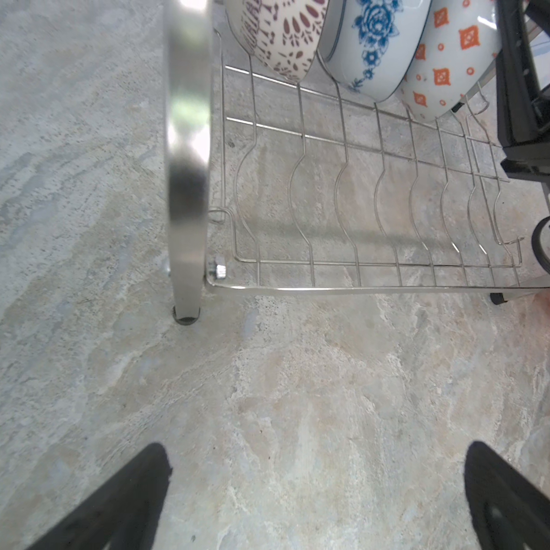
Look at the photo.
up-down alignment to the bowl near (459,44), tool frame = Up 4.8 inches
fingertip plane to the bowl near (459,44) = 6.3 inches
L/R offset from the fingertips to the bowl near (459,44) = Right 3.3 inches
